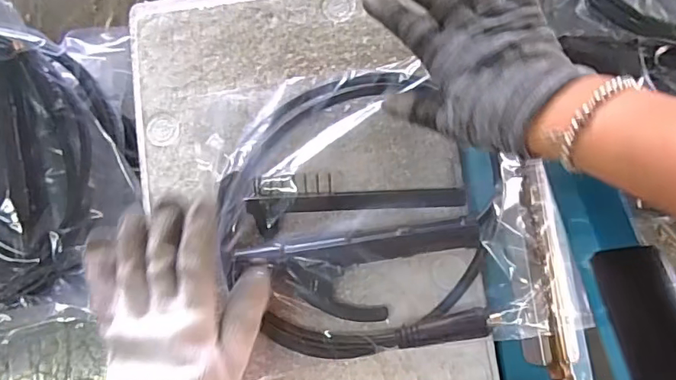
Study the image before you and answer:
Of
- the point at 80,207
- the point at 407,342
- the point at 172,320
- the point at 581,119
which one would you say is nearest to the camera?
the point at 581,119

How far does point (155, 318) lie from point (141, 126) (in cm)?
18.8

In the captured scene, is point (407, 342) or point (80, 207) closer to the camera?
point (407, 342)

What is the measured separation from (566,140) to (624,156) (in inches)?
1.16

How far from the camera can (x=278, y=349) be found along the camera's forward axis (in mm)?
411

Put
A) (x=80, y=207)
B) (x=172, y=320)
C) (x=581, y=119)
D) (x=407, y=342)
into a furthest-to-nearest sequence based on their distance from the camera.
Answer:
(x=80, y=207)
(x=407, y=342)
(x=172, y=320)
(x=581, y=119)

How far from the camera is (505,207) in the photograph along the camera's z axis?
40.3cm

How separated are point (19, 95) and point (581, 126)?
439 millimetres

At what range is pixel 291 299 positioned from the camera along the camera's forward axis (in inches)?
16.13

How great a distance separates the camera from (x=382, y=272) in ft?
1.382

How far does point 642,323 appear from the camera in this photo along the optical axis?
27.7 cm

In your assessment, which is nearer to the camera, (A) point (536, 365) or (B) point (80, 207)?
(A) point (536, 365)

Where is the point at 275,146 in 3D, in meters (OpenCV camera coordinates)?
(-0.054, -0.037, 0.424)

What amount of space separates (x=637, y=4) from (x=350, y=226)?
1.120 feet

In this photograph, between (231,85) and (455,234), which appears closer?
(455,234)

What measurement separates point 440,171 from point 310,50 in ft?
0.524

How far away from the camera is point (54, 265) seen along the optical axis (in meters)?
0.416

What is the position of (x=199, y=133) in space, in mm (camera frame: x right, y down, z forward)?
(-124, -51, 437)

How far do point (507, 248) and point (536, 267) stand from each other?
0.094ft

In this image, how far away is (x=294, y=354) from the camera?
412 mm

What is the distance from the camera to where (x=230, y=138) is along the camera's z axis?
435mm

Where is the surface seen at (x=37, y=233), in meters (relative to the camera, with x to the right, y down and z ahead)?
(-0.265, 0.038, 0.420)

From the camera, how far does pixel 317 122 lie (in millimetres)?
440
